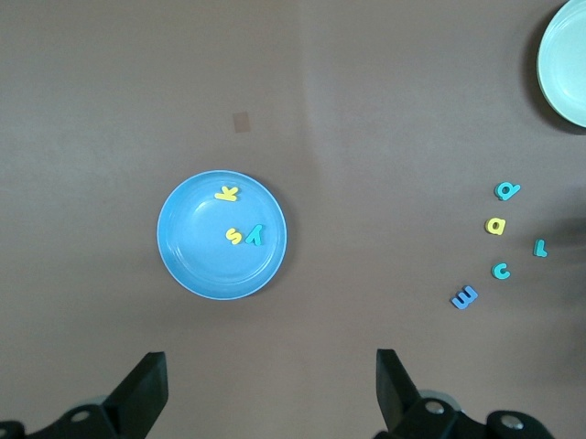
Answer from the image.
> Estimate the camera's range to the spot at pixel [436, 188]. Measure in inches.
It's roughly 21.3 in from the lens.
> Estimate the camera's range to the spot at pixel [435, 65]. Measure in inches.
It's roughly 20.6 in from the lens.
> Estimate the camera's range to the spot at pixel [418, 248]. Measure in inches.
It's roughly 21.8 in from the lens.
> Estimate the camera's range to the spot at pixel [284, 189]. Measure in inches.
It's roughly 21.7 in from the lens.
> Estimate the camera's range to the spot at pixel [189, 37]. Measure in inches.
It's roughly 20.9 in from the lens.
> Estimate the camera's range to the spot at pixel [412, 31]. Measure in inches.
It's roughly 20.4 in from the lens.
